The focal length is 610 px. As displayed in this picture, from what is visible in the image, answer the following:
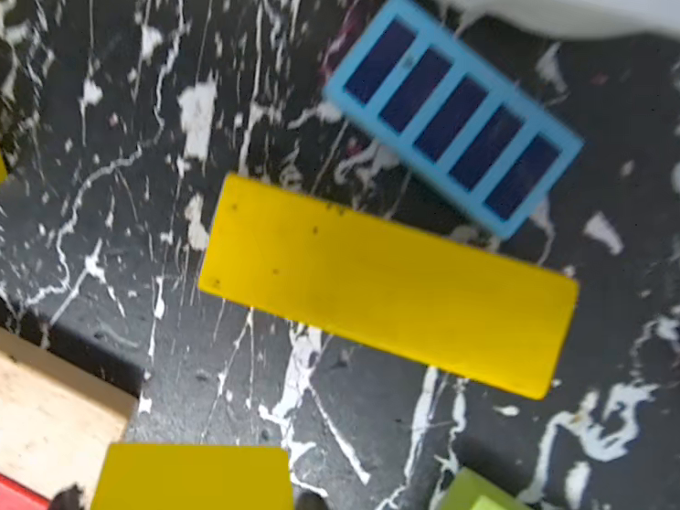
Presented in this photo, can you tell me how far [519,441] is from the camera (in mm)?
191

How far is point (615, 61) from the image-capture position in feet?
0.583

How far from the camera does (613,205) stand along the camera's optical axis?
7.22 inches

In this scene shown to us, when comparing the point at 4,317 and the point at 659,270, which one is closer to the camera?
the point at 4,317

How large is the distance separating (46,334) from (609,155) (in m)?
0.161

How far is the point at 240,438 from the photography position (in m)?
0.181

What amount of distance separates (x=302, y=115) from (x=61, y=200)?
7.2 centimetres

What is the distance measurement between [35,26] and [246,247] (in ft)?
0.276

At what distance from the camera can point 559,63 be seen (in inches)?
6.92

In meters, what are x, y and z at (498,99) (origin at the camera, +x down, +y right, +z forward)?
(-0.036, 0.037, 0.161)

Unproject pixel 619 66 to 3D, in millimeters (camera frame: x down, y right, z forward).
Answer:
(-47, 70, 178)

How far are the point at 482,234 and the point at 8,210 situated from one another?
13.3 cm

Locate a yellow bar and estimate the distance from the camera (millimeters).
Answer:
(389,282), 164 millimeters

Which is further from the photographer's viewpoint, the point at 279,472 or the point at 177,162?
the point at 177,162

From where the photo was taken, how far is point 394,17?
15.5 centimetres

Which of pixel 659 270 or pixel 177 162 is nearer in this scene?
pixel 177 162

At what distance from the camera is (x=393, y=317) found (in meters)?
0.165

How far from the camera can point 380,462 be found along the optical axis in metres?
0.187
